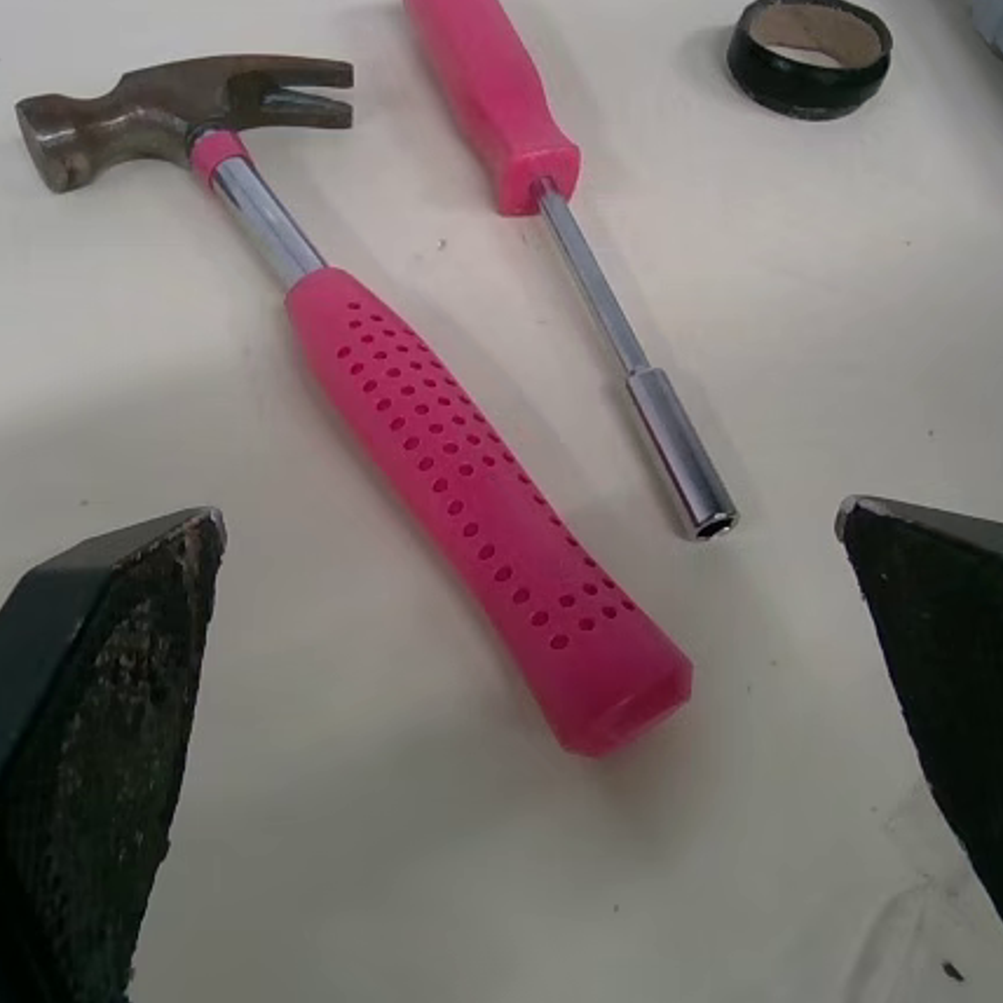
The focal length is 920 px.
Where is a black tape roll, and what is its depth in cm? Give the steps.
Pixel: (793, 19)
Endpoints: (734, 30), (881, 79)
Size in pixels = √((881 - 734)² + (79 - 30)²) = 155 px
Real size ≈ 3.7 cm
Depth = focal length · real size / size in pixels = 920 · 3.7 / 155 = 22.0 cm
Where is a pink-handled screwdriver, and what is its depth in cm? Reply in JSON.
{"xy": [481, 62], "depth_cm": 20.0}
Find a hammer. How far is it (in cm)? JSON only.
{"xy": [601, 666], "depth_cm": 12.5}
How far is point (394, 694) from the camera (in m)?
0.130
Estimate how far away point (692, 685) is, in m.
0.136
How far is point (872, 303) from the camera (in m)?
0.183
